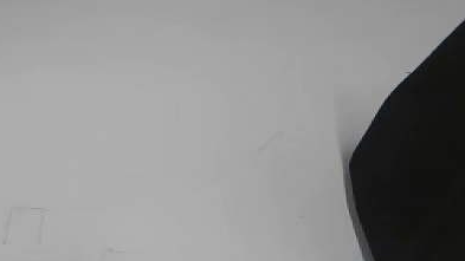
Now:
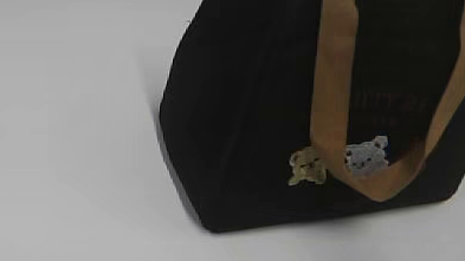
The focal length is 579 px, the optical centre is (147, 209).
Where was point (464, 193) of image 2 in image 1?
out of view
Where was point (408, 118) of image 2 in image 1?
out of view
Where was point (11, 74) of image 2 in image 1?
[214, 97]
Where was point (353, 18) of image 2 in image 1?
out of view
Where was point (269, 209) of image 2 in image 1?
out of view
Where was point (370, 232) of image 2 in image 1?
out of view
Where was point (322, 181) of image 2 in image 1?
out of view
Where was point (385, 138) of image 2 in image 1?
out of view
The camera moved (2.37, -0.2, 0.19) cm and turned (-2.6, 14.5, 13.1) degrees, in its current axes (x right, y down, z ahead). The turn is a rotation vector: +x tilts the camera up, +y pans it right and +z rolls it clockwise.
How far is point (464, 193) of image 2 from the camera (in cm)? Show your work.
Match in image 1: out of view, so can't triangulate
Depth by eye ≈ 50.0 cm
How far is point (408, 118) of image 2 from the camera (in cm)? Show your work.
Match in image 1: out of view, so can't triangulate
Depth by eye ≈ 38.1 cm
